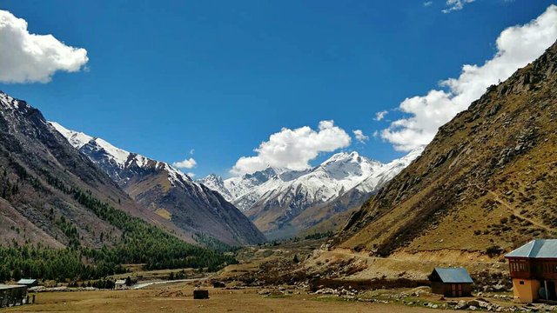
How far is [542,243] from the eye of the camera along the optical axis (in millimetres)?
66062

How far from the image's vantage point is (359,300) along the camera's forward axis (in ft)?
246

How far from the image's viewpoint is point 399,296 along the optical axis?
74.8 meters

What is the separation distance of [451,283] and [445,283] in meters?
0.93

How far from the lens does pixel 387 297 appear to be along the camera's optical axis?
75438 millimetres

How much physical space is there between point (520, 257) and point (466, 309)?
13.5m

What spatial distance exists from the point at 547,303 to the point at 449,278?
14.6m

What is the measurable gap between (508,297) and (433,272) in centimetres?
1197

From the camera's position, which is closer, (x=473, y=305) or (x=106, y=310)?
(x=473, y=305)

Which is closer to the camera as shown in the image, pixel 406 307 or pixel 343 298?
pixel 406 307

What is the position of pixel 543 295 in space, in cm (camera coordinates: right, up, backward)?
(3601, -1886, -6284)

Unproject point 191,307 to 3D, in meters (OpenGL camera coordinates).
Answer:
(-14.28, -24.65, -75.50)

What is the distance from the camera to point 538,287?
62938 mm

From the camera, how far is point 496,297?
68125mm

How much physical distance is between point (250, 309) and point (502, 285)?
4085cm

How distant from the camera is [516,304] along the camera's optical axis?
5997 centimetres

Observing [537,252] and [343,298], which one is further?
[343,298]

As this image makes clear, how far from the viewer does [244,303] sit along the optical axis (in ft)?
259

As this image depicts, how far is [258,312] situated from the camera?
64625 mm

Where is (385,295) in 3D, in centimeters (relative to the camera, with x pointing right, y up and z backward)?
(1821, -2371, -7900)

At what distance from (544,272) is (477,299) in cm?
959
